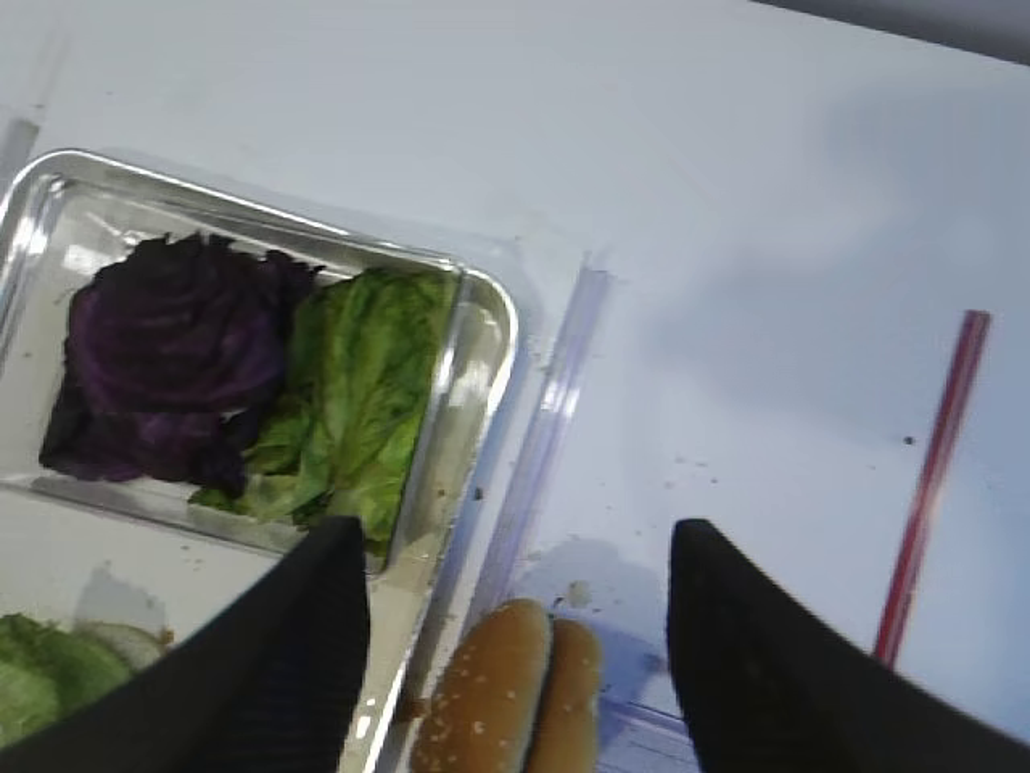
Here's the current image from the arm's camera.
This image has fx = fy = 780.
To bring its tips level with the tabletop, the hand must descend 24 cm.
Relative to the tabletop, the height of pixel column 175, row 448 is 3 cm.
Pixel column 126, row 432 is 3 cm above the tabletop.
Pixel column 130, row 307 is 5 cm above the tabletop.
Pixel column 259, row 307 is 4 cm above the tabletop.
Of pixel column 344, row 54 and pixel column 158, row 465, pixel column 344, row 54 is lower.
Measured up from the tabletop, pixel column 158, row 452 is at 3 cm.
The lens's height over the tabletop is 37 cm.
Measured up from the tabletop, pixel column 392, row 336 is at 3 cm.
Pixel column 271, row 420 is 3 cm above the tabletop.
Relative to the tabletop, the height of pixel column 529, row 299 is 0 cm.
